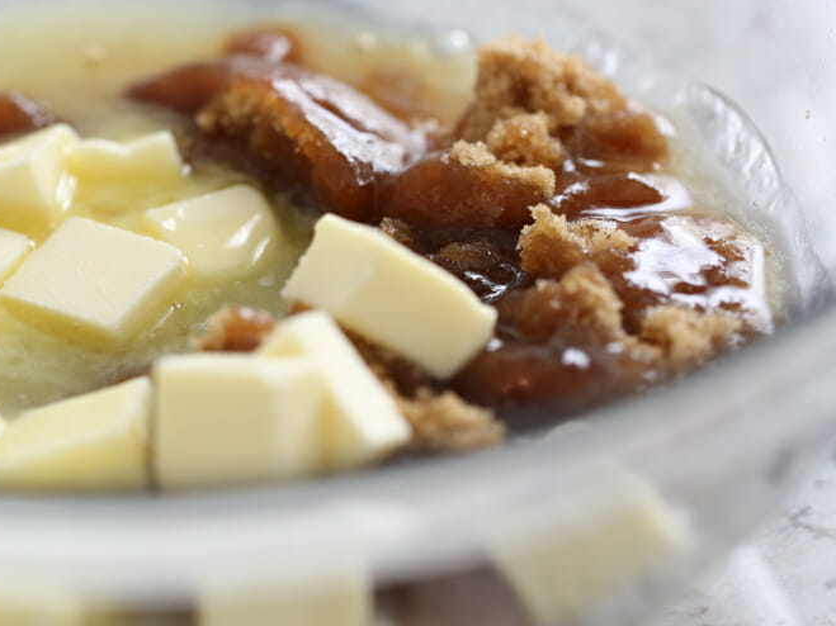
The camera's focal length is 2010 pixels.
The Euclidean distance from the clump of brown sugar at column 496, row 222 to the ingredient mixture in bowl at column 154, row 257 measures 1.5 inches.
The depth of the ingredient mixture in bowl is 9.1 inches.
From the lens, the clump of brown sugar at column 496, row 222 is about 9.0 inches away.
